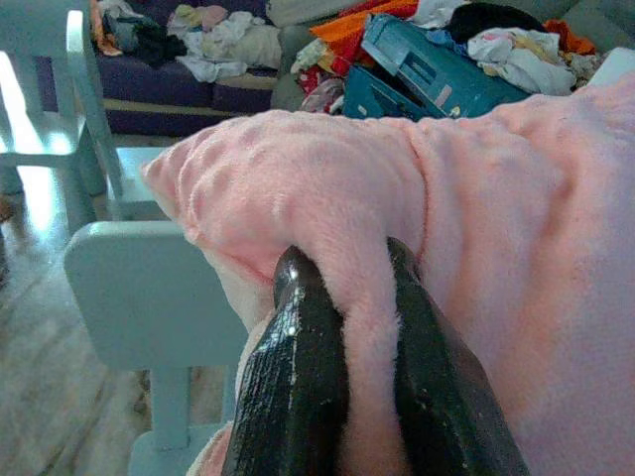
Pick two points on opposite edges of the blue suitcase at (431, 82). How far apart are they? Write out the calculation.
Physical span ≈ 13.8 cm
Endpoints: (417, 107), (451, 51)
Span in pixels = √((451 - 417)² + (107 - 51)²) = 66 px
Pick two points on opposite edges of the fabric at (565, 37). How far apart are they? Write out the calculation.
Physical span ≈ 11.7 cm
Endpoints: (547, 23), (587, 54)
Span in pixels = √((587 - 547)² + (54 - 23)²) = 51 px
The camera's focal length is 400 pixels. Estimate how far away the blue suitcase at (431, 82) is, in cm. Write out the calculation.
Depth = focal length × physical span / span in pixels = 400 × 13.8 / 66 = 83.6 cm
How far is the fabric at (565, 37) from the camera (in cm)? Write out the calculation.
Depth = focal length × physical span / span in pixels = 400 × 11.7 / 51 = 91.8 cm
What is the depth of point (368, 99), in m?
1.04
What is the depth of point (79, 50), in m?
0.73
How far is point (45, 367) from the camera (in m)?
0.89
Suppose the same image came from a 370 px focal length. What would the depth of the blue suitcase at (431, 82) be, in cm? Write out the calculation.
Depth = focal length × physical span / span in pixels = 370 × 13.8 / 66 = 77.4 cm
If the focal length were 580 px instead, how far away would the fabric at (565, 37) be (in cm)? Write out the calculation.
Depth = focal length × physical span / span in pixels = 580 × 11.7 / 51 = 133.1 cm
